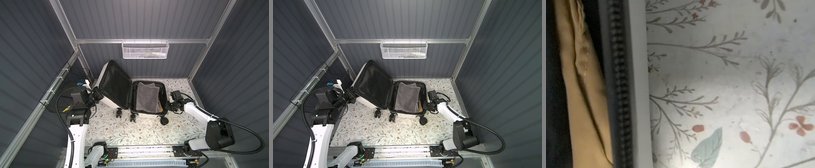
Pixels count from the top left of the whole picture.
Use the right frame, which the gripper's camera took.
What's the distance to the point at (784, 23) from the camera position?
Approximately 5.9 inches.
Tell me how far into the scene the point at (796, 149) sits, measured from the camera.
Approximately 6.4 inches.
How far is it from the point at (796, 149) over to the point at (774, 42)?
Approximately 2.6 inches.
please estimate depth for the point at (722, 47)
Approximately 6.1 inches.
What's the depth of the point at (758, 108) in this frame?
Approximately 6.3 inches.
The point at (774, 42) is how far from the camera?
Approximately 6.0 inches.
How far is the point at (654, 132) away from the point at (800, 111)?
Approximately 3.9 inches.
